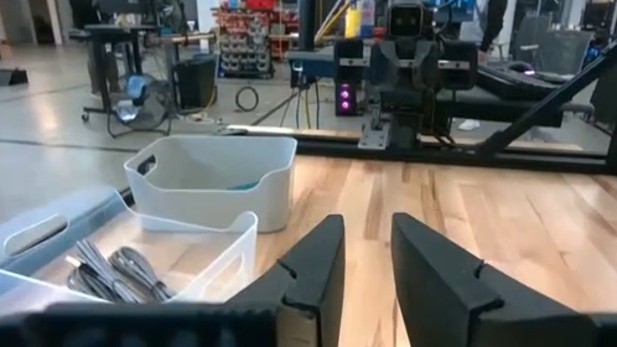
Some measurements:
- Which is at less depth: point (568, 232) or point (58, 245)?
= point (58, 245)
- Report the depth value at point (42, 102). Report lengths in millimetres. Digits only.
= 4786
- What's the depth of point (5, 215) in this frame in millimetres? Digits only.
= 2318
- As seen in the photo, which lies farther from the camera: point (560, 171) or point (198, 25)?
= point (198, 25)
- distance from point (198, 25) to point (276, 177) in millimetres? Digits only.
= 5081
